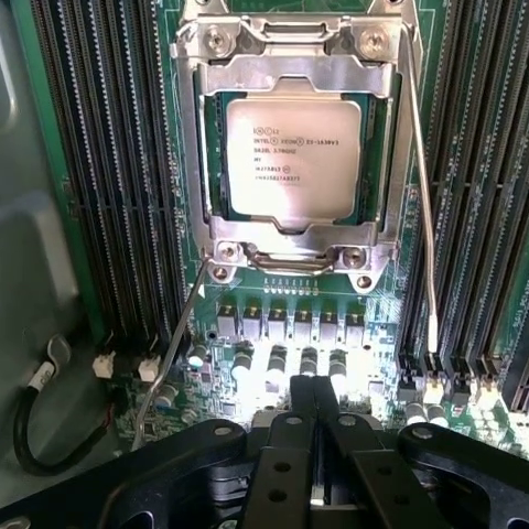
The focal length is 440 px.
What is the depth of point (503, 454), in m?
0.09
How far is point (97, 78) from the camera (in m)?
0.14
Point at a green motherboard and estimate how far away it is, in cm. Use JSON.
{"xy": [301, 341], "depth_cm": 17.7}
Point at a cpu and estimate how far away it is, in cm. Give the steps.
Pixel: (291, 154)
Edges: (225, 164), (359, 164)
Apparent size = 359 - 225 = 134 px
True size ≈ 4.4 cm
Distance from the camera = focal length · true size / apparent size = 440 · 4.4 / 134 = 14.4 cm
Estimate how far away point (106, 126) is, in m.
0.15
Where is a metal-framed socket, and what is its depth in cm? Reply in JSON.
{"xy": [293, 54], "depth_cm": 12.9}
